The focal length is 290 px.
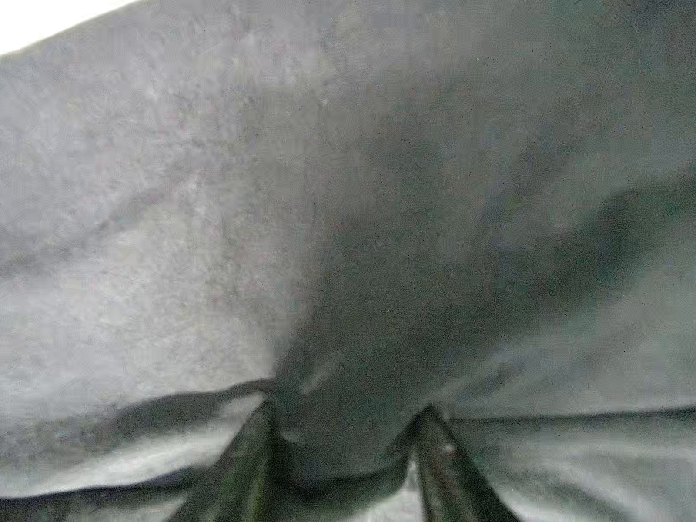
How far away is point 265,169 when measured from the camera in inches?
3.35

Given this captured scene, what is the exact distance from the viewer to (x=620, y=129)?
7.8cm

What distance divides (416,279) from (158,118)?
88mm

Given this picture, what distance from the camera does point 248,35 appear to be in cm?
7.7

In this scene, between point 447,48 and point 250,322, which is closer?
point 447,48

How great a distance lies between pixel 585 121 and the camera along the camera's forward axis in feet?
0.254

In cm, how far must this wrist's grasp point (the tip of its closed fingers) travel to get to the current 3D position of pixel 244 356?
3.8

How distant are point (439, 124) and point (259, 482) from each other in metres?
0.102

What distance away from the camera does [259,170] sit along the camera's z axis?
8.5 centimetres

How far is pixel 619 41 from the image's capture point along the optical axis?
0.238 feet

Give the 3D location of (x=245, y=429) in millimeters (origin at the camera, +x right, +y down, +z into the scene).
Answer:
(-28, 43, 80)

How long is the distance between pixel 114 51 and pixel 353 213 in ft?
0.260

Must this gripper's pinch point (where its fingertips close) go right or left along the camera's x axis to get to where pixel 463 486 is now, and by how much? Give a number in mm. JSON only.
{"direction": "right", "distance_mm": 26}

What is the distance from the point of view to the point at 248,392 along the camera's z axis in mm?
101

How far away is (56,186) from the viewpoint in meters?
0.089

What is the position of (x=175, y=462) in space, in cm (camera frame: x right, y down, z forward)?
(-6.1, 6.7, 10.4)

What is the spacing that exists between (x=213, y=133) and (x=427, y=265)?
7.2 centimetres

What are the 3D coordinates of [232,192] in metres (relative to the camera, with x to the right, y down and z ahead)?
(-0.035, -0.019, 0.087)

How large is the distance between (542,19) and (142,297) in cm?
13.6

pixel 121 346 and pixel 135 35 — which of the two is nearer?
pixel 135 35

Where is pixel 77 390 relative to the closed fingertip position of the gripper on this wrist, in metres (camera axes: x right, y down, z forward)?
(-0.093, -0.006, 0.008)

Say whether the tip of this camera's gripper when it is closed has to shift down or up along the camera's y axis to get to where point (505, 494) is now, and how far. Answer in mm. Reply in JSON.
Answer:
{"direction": "down", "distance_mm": 23}

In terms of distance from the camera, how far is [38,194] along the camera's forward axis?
3.54 inches

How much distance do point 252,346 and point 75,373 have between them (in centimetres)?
6.4
